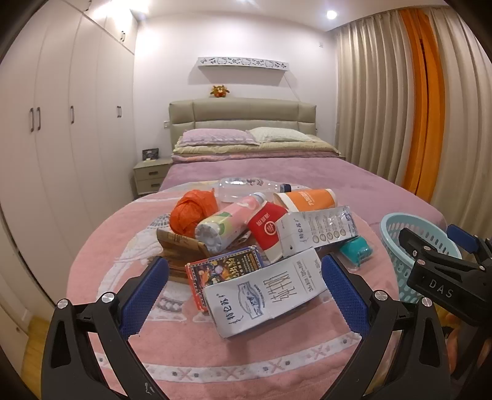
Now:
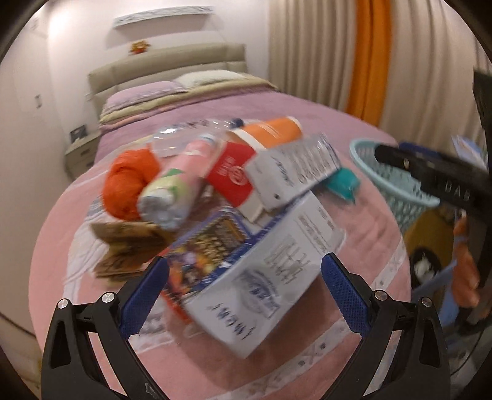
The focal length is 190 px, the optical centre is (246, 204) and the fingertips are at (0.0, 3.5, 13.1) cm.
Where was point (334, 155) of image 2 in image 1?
[352, 225]
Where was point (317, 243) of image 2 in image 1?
[306, 283]
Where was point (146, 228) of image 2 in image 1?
[196, 243]
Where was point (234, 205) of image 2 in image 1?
[263, 248]
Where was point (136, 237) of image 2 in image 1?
[187, 248]
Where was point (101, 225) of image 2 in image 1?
[165, 232]
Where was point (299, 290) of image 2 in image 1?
[281, 310]
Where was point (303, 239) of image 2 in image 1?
[296, 277]
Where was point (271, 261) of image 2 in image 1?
[268, 283]
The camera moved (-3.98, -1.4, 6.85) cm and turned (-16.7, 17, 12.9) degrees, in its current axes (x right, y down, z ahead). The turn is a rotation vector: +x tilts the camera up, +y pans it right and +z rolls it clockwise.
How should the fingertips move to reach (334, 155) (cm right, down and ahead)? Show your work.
In image 1: (352, 225)
Lens distortion: too large to triangulate
Estimated depth ≈ 23.1 cm
Right of the camera ≈ 11.9 cm
Down from the camera ≈ -6.6 cm
Offset = (right, down, depth) - fingertips = (11.9, -6.6, 23.1) - (0.0, 3.5, 13.1) = (11.9, -10.1, 10.0) cm
Between the fingers? no
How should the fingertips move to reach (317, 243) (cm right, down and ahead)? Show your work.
In image 1: (306, 283)
Lens distortion: too large to triangulate
Estimated depth ≈ 14.0 cm
Right of the camera ≈ 5.6 cm
Down from the camera ≈ 3.0 cm
Offset = (right, down, depth) - fingertips = (5.6, 3.0, 14.0) - (0.0, 3.5, 13.1) = (5.6, -0.5, 0.9) cm
Between the fingers? no
